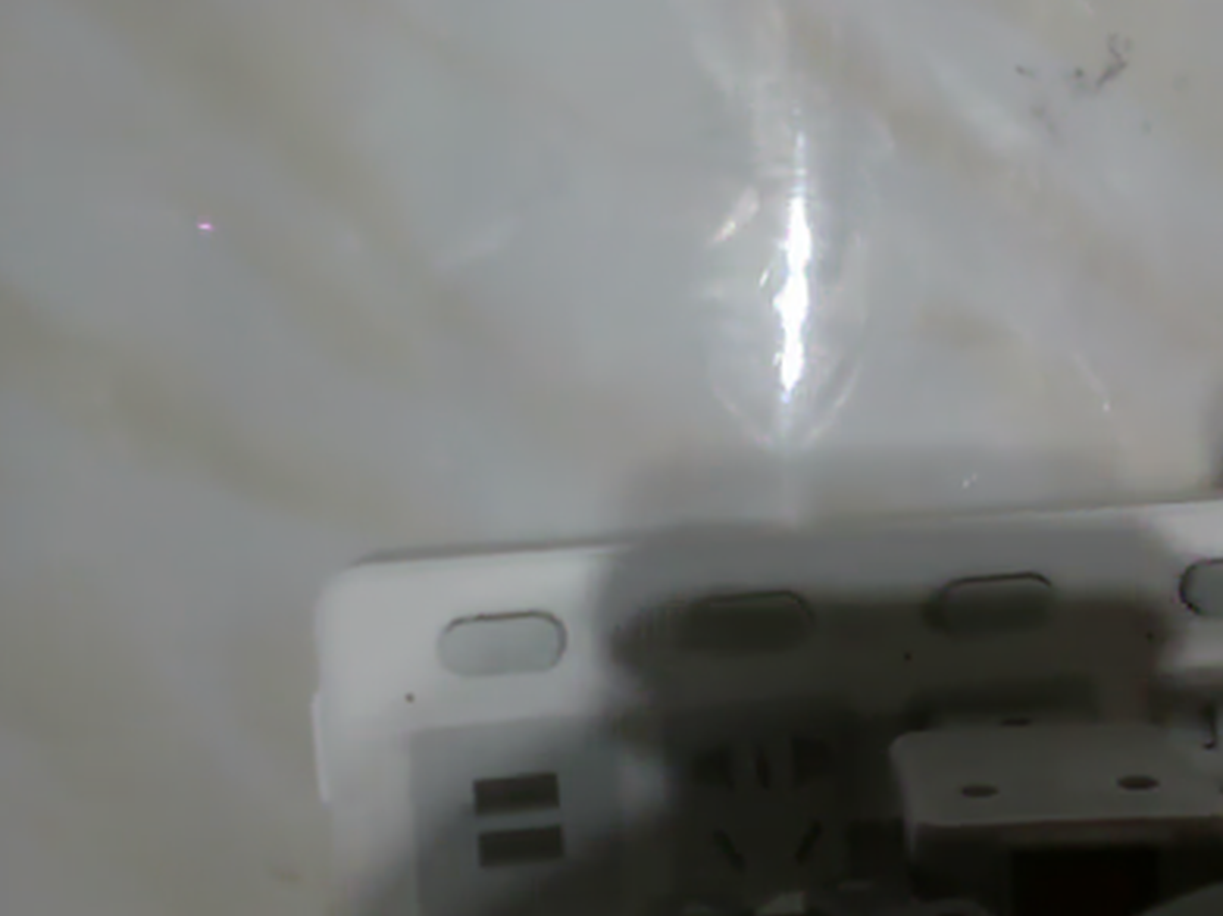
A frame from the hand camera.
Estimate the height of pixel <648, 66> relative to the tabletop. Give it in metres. 0.000
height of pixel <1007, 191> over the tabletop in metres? 0.000
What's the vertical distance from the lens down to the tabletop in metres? 0.265
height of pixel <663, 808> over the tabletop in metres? 0.033
